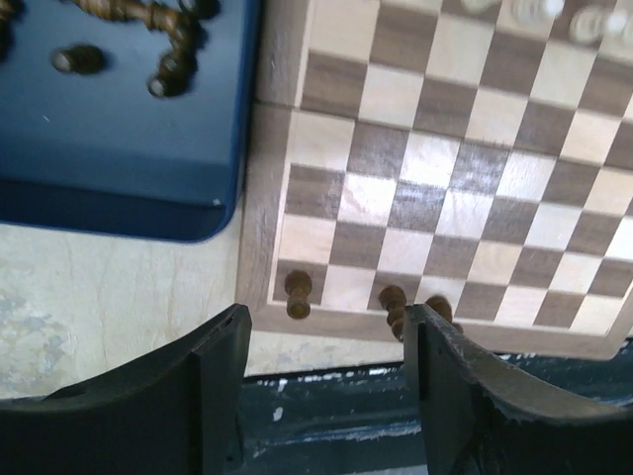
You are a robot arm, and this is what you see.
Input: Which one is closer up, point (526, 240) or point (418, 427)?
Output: Point (526, 240)
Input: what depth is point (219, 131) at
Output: 249 millimeters
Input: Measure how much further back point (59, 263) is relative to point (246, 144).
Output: 55 millimeters
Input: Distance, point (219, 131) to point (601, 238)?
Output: 251 millimeters
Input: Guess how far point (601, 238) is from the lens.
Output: 262 millimeters
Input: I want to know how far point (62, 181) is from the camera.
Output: 258 millimeters
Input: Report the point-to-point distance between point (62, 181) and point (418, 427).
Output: 315 millimeters
